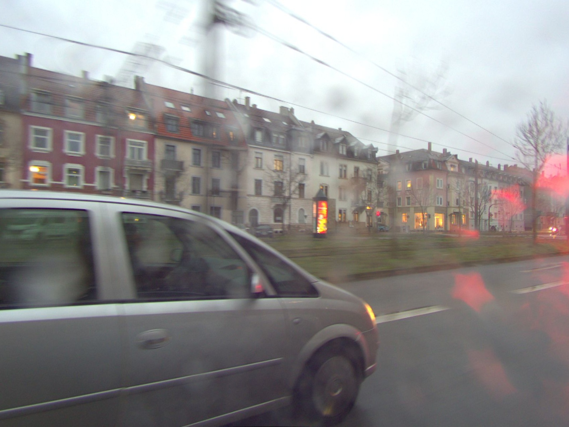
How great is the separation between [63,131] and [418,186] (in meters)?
63.9

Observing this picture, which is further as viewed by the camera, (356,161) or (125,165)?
(356,161)

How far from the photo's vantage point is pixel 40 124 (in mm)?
32326

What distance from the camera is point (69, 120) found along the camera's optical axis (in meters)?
33.4

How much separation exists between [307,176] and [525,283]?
44.0 metres

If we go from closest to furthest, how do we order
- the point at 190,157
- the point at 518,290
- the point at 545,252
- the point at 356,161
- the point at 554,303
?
the point at 554,303 < the point at 518,290 < the point at 545,252 < the point at 190,157 < the point at 356,161

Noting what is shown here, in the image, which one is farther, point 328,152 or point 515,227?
point 328,152

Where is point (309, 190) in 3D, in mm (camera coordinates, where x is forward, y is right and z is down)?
(51954, 3625, -3302)

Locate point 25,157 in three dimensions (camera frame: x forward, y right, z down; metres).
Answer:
(31.31, -23.76, -4.93)

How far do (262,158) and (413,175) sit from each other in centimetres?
4089

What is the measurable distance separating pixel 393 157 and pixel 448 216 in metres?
70.7

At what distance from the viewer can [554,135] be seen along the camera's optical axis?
65.7ft

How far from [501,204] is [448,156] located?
118 ft

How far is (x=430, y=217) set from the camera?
7197 cm

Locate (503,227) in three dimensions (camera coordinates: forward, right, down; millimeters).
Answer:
(42754, 26035, 1599)

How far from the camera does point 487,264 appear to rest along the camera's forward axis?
1209cm

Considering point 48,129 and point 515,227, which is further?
point 515,227

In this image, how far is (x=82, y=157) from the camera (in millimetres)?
34128

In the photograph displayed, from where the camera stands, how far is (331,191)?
180 ft

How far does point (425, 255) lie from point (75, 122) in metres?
34.8

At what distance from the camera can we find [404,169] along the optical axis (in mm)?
76585

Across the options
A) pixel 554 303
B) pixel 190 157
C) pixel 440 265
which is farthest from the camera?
pixel 190 157

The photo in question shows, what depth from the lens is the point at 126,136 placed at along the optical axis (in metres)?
36.5
